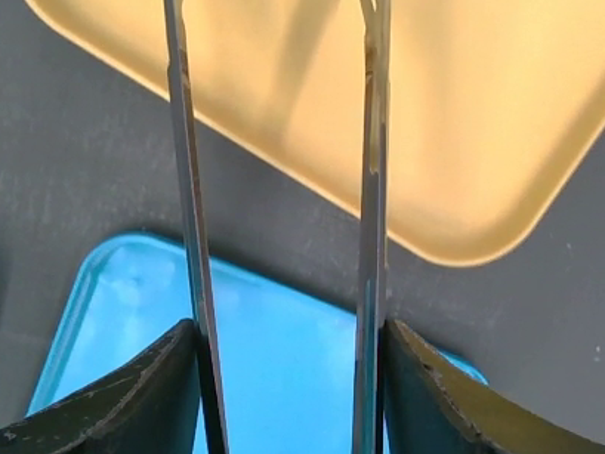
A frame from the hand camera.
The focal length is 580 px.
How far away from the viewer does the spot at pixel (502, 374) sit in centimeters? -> 25.9 cm.
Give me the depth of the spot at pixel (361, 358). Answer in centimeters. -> 24.4 cm.
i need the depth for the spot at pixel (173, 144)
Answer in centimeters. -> 22.3 cm.
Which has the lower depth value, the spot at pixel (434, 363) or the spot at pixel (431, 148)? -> The spot at pixel (434, 363).
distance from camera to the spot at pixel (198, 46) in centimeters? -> 21.4 cm.
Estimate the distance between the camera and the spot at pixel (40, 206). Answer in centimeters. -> 22.3 cm.
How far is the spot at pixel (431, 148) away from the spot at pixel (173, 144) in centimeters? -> 10.0 cm.
